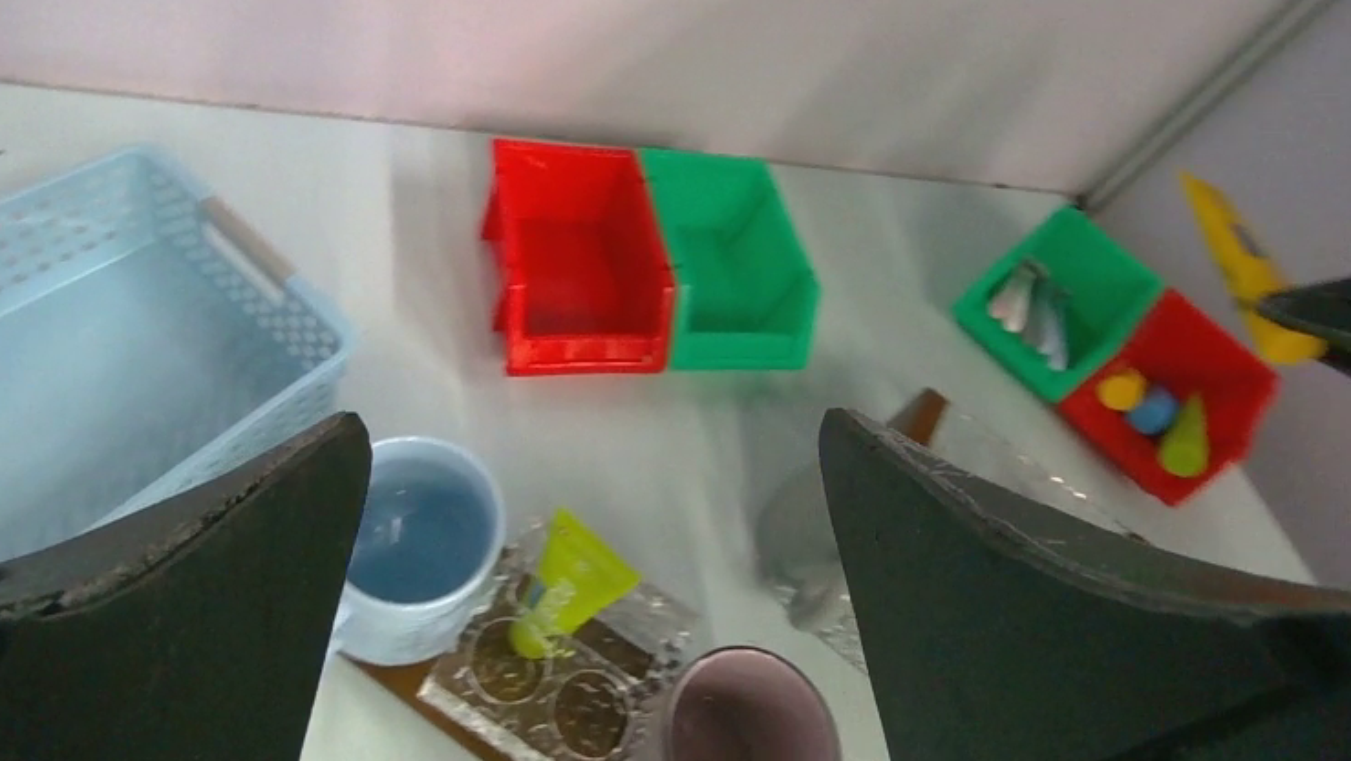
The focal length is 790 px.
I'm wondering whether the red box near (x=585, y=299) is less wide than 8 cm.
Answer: no
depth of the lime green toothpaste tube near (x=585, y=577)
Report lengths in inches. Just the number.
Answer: 14
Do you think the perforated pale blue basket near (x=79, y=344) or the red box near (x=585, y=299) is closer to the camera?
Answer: perforated pale blue basket
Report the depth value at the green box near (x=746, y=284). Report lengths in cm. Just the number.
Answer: 68
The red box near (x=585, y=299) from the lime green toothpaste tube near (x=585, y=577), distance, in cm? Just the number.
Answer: 32
